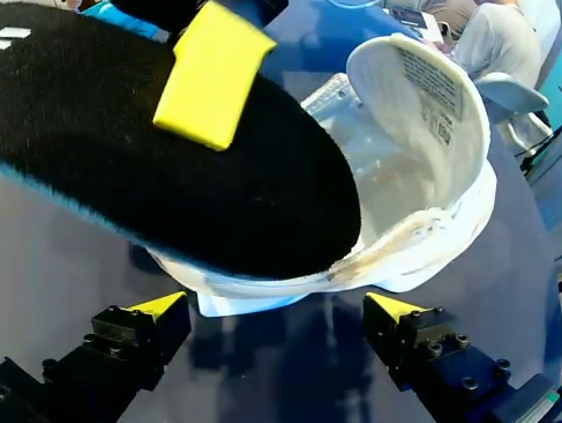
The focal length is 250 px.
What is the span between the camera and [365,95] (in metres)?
0.109

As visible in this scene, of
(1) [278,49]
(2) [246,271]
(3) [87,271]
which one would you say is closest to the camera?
(2) [246,271]

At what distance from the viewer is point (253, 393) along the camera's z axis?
143mm

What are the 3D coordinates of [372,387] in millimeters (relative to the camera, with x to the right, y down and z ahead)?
(71, 136, 143)

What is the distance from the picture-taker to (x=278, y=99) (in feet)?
0.250

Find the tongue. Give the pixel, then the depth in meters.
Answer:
[418,96], 0.076 meters

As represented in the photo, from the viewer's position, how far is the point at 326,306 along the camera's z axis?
174 mm

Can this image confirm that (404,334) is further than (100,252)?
No

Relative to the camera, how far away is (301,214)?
7.6 cm

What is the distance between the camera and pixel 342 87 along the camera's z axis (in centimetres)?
11.2

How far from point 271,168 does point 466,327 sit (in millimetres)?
229

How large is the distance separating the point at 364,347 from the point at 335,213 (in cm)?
13.4

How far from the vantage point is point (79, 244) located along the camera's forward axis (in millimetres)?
190

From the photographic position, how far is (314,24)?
0.404 meters

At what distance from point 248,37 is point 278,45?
14.73 inches

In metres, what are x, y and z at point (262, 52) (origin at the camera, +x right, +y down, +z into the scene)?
(-0.005, -0.047, 0.061)

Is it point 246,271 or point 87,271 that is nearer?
point 246,271

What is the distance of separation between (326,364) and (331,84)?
18.4cm
